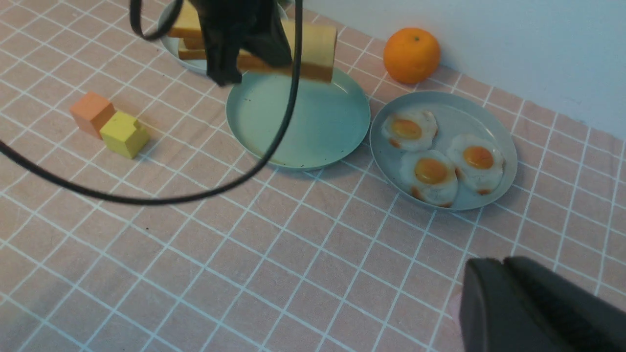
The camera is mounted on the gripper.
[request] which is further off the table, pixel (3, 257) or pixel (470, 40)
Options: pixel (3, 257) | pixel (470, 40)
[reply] pixel (470, 40)
